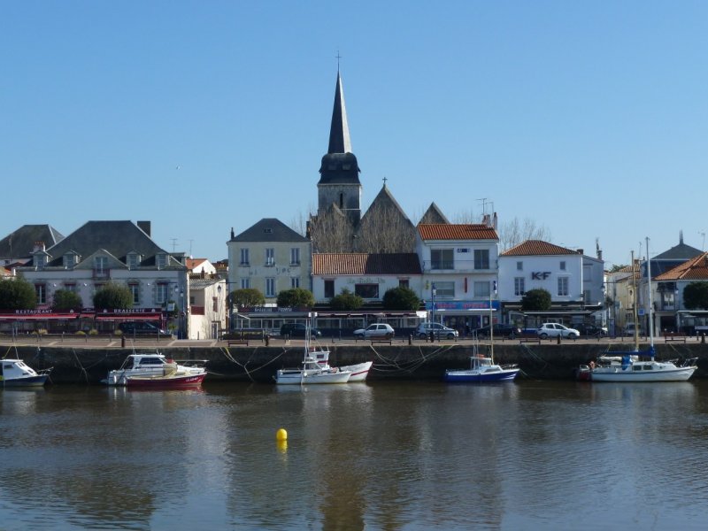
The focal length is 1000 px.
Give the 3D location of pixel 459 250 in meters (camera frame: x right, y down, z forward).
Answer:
(7.72, -1.13, 73.05)

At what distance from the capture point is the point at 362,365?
5523 cm

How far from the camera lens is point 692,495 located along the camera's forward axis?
2830 centimetres

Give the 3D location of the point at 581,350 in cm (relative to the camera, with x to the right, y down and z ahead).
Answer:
(1300, 482, 5721)

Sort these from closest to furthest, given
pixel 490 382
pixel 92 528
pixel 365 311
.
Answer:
pixel 92 528 → pixel 490 382 → pixel 365 311

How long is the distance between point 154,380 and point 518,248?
3182cm

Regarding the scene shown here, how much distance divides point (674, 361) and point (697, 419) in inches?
614

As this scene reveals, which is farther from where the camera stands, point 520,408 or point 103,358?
point 103,358

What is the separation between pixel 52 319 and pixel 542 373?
32.4 meters

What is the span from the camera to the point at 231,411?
4399 centimetres

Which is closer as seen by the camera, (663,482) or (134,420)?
(663,482)

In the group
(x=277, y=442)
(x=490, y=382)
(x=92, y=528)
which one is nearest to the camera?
(x=92, y=528)

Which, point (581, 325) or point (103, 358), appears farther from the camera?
point (581, 325)

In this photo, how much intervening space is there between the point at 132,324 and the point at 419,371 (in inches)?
822

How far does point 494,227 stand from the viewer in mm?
76399

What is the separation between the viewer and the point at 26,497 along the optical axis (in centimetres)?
2796

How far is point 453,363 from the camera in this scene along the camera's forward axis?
5664 centimetres

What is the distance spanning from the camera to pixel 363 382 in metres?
55.4

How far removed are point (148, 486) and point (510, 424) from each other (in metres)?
16.4

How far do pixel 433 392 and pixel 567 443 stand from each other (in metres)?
15.4

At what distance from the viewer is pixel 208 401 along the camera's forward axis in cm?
4779

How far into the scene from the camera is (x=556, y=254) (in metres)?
72.8

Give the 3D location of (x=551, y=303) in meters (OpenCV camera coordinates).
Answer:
(14.13, 2.75, 71.57)
